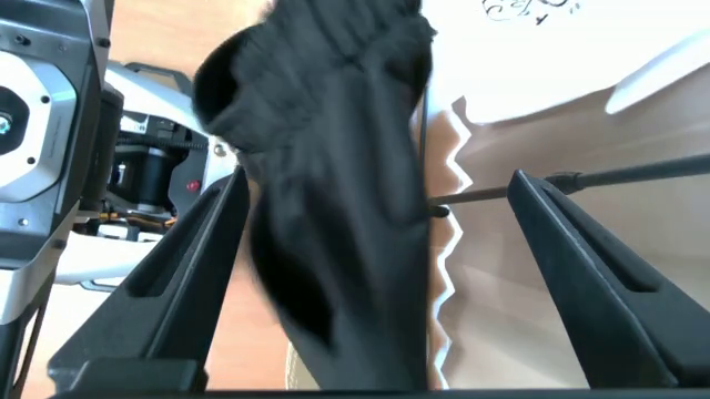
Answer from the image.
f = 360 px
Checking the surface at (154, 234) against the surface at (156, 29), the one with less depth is the surface at (154, 234).
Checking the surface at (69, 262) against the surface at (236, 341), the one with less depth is the surface at (69, 262).
